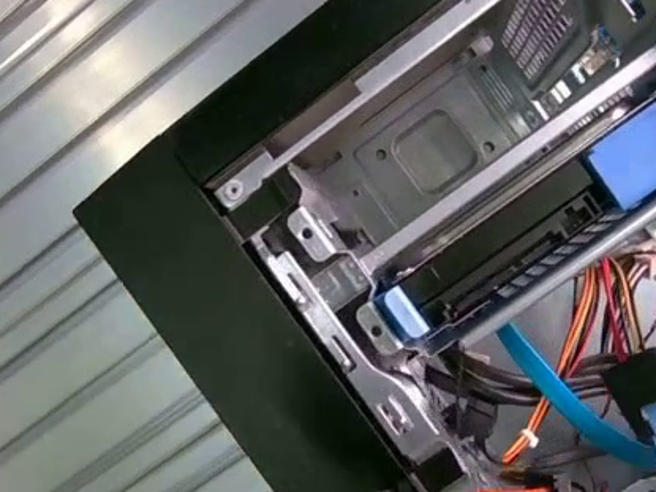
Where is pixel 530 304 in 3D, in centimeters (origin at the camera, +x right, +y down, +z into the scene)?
(6.4, 1.8, 19.4)

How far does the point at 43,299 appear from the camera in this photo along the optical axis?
0.377 m

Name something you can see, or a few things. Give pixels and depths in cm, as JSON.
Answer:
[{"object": "disk", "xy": [541, 258], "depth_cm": 18.9}]

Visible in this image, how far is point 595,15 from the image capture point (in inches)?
8.37

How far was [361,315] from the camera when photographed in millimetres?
188

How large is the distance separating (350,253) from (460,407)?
12.3 cm

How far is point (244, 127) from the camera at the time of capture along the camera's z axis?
177 millimetres

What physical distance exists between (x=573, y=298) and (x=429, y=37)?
0.200 meters

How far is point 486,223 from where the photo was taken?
0.189 metres

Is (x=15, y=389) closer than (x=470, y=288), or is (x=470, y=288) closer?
(x=470, y=288)

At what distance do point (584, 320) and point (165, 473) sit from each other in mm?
253

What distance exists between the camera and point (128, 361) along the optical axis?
0.369 m

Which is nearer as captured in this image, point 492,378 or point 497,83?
point 492,378

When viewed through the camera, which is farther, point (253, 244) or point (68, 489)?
point (68, 489)

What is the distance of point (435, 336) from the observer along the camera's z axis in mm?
198

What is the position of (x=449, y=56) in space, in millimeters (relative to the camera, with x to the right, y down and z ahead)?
(63, -98, 328)

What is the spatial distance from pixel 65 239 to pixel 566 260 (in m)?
0.293

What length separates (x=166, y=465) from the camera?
0.367m
